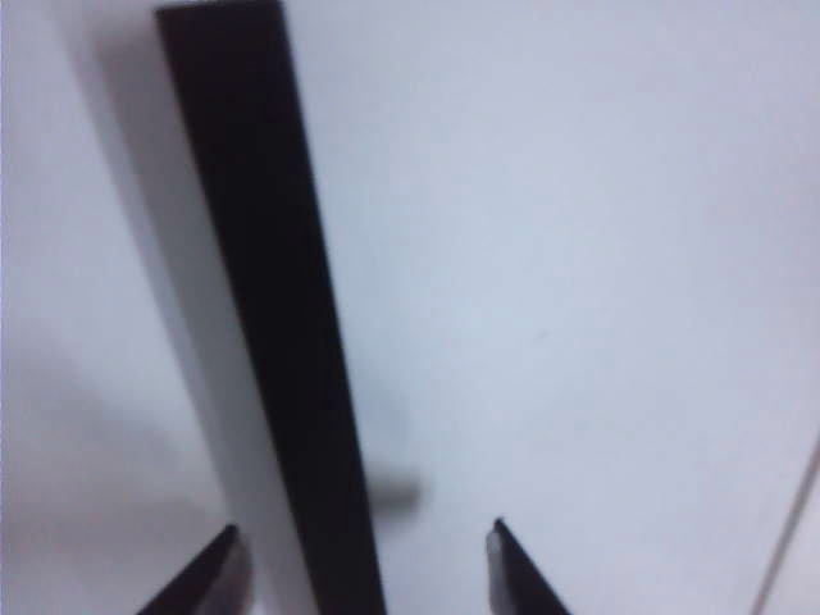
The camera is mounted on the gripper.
In the end effector's own frame, reaching the handle at (276, 322) takes a move of 14 mm left, 33 mm up and 14 mm forward.
